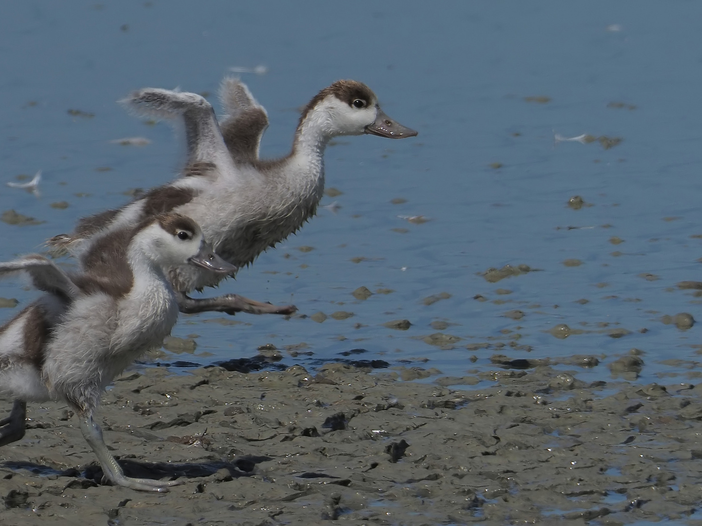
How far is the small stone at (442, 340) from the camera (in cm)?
1039.8
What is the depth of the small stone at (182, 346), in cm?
1050.8
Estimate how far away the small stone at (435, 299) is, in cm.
1132.8
